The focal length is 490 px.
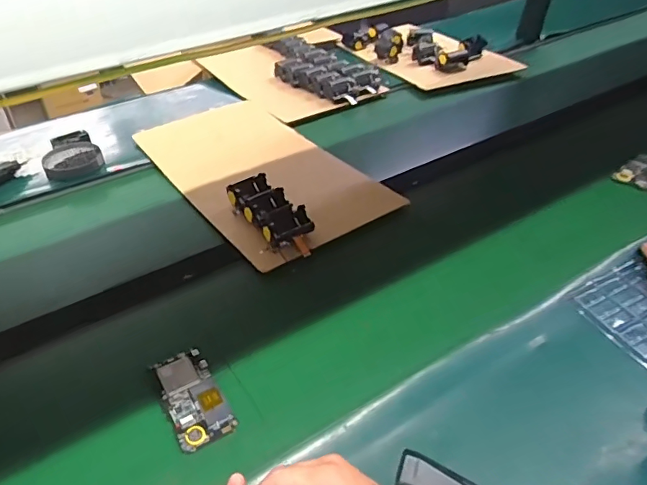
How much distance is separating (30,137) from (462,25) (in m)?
1.32

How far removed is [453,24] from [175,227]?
1206 millimetres

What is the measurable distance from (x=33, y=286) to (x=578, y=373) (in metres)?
0.87

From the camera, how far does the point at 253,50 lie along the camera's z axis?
1365mm

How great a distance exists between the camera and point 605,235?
991 mm

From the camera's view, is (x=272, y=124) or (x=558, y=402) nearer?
(x=558, y=402)

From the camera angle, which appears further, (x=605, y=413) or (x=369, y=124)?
(x=369, y=124)

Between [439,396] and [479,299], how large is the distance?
0.61m

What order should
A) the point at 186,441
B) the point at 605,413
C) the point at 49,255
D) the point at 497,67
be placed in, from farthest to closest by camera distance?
the point at 497,67 > the point at 49,255 > the point at 605,413 > the point at 186,441

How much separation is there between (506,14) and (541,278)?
846mm

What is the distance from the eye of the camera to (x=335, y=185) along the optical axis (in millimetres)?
920

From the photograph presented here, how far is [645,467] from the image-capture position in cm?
53.2

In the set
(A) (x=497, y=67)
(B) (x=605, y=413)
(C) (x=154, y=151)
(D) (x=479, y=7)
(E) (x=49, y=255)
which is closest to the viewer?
(B) (x=605, y=413)

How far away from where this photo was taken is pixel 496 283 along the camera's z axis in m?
1.14

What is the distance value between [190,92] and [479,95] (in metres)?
0.70

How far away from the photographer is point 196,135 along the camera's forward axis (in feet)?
3.28

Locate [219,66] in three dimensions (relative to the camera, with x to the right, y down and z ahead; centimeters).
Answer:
(-28.9, -48.1, 132.8)

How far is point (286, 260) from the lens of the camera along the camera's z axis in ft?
2.38

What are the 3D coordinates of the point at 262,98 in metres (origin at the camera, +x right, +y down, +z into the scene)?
(-0.151, -0.345, 1.173)

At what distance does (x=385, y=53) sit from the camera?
1.37m

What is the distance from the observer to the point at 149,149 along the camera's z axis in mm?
962

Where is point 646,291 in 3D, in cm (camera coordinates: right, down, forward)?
(42.2, 6.6, 70.3)

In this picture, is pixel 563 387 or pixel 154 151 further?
pixel 154 151
